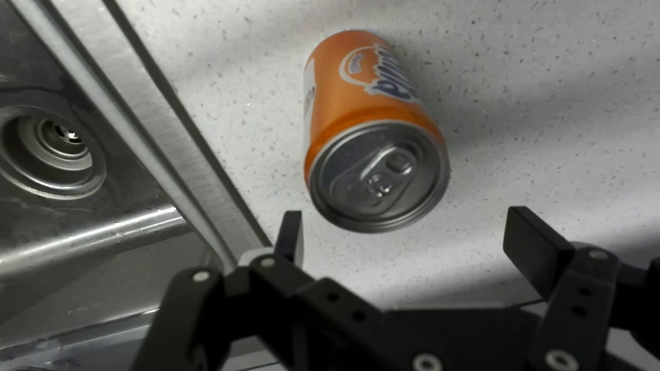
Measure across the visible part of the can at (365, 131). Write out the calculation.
Actual size ≈ 5.1 cm
Edges: (303, 169), (419, 100)
Apparent size = √((419 - 303)² + (169 - 100)²) = 135 px
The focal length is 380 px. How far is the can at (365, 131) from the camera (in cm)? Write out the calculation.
Distance = focal length · actual size / apparent size = 380 · 5.1 / 135 = 14.4 cm
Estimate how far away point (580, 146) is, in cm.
26.7
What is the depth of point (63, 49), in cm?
20.6
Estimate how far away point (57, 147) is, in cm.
43.0
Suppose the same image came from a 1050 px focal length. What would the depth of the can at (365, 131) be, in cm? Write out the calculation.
Distance = focal length · actual size / apparent size = 1050 · 5.1 / 135 = 39.7 cm
